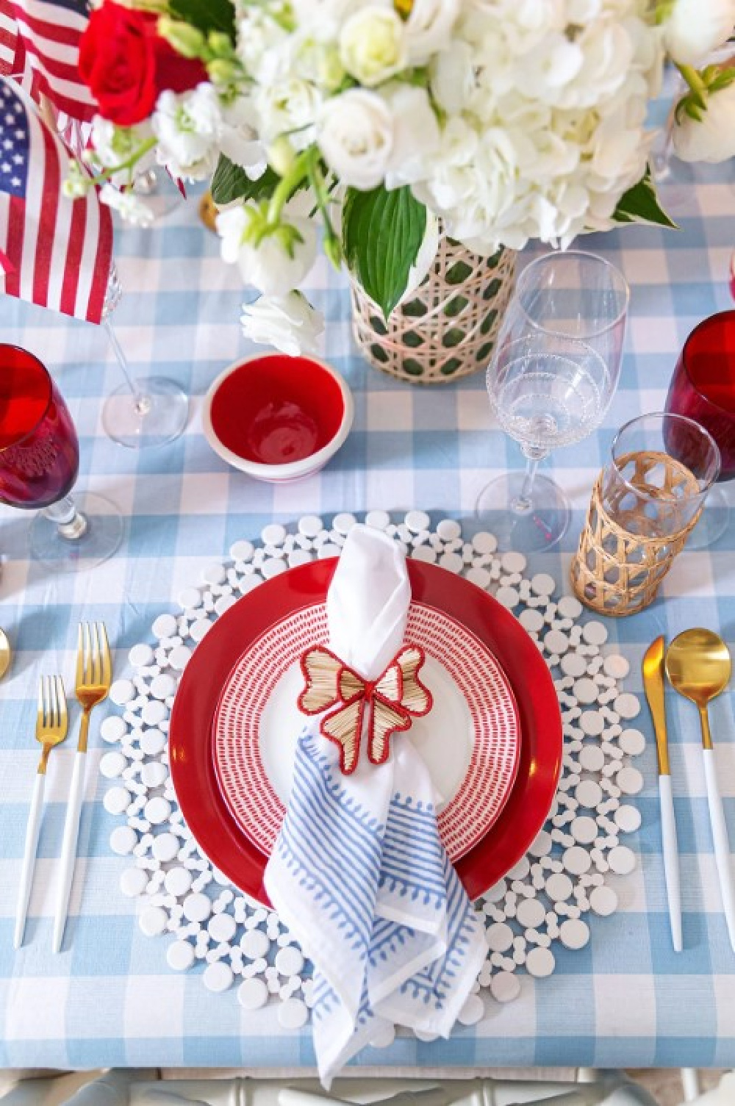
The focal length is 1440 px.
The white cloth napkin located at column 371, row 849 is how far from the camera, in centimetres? 92 centimetres.
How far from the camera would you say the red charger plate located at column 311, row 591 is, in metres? 1.05 metres.
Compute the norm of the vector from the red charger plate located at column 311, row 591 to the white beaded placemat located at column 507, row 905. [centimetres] 26 centimetres.
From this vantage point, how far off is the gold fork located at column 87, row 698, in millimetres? 1036 millimetres.
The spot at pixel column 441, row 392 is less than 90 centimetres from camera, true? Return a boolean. False
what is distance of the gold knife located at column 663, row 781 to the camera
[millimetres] 994 millimetres.
